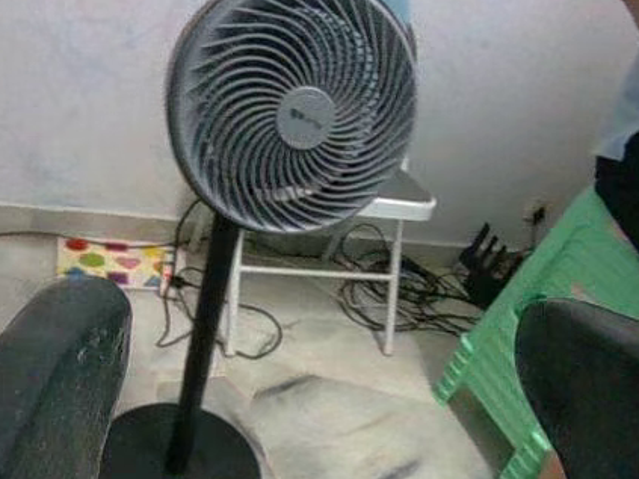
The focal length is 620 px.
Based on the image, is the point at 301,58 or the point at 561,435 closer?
the point at 561,435

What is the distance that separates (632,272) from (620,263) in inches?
1.17

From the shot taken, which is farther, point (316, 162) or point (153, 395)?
point (153, 395)

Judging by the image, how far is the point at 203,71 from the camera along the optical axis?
0.584m

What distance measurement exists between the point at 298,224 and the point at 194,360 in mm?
315

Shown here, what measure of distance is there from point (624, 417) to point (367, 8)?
60.3 cm

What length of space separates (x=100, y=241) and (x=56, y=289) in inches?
57.34

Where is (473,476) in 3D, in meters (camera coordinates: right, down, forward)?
(0.306, 0.471, 1.204)

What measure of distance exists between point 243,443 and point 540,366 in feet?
3.401

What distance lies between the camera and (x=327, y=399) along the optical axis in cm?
125.2

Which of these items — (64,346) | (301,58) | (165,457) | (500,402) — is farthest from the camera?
(500,402)

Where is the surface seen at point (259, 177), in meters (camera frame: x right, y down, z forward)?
(-0.063, -0.064, 0.646)

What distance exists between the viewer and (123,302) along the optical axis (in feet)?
0.303

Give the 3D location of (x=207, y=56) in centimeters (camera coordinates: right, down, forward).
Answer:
(-10.5, -17.0, 58.0)

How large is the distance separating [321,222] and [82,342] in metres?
0.607

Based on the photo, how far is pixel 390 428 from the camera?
48.81 inches

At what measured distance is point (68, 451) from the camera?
70 mm

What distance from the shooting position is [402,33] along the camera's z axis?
0.648 metres

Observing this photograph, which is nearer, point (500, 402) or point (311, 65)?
point (311, 65)

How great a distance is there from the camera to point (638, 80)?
3.438 ft

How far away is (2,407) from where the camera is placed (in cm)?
5.9

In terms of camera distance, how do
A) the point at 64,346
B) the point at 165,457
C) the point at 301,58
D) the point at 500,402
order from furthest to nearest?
the point at 500,402
the point at 165,457
the point at 301,58
the point at 64,346

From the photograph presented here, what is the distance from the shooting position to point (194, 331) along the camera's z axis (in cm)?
85.6
